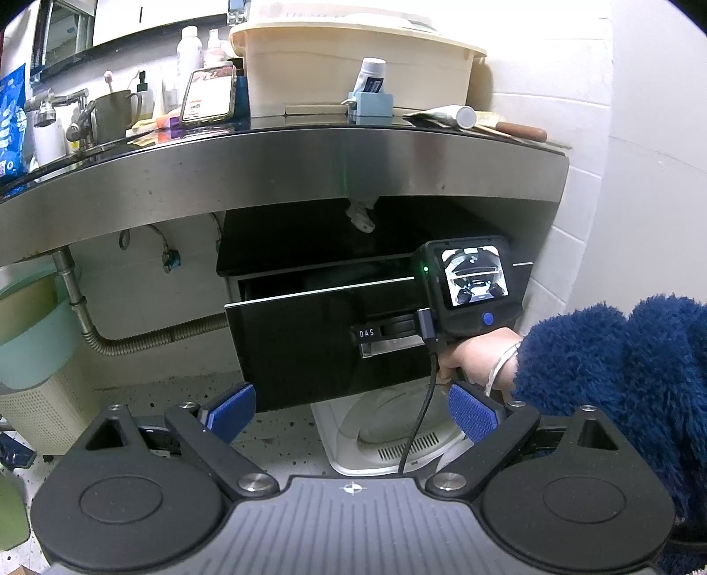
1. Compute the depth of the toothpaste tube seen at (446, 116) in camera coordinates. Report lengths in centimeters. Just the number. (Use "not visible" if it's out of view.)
35.3
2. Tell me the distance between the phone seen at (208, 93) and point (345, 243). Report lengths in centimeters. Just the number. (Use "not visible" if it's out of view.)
33.0
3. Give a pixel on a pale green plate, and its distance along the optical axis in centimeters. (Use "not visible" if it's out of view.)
not visible
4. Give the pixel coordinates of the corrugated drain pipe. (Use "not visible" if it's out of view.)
(146, 340)
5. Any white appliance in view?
yes
